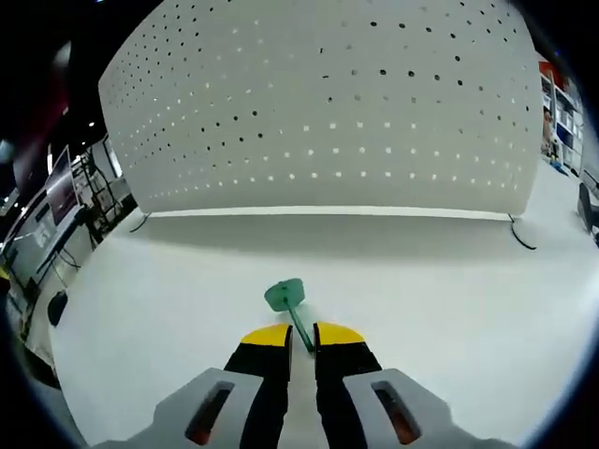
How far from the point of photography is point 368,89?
0.134 metres

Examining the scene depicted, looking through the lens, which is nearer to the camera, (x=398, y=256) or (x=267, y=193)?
(x=398, y=256)

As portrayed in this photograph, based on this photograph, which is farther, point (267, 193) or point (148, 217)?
point (148, 217)

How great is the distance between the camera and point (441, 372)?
0.248 ft

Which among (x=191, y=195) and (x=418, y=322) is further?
(x=191, y=195)

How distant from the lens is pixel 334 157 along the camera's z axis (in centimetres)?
18.7

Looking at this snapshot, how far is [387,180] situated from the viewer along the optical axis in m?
0.186

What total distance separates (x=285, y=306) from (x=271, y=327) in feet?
0.098

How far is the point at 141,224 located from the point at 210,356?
14.82 inches

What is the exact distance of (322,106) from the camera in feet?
0.510

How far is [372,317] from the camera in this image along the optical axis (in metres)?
0.122

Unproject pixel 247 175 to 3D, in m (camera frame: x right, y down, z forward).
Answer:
(-0.066, -0.068, 0.226)

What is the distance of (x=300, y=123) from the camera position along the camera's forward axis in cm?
17.1

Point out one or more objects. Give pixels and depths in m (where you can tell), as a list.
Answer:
- black cable (517,238)
- mounting plate (328,103): 0.152 m
- green hook (287,299): 0.125 m

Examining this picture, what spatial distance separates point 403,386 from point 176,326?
17.6cm

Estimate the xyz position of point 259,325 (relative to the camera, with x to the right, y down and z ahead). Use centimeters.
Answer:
(-3.2, 6.9, 13.3)

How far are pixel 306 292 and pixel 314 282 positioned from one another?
0.037 ft

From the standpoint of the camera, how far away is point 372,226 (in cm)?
19.8
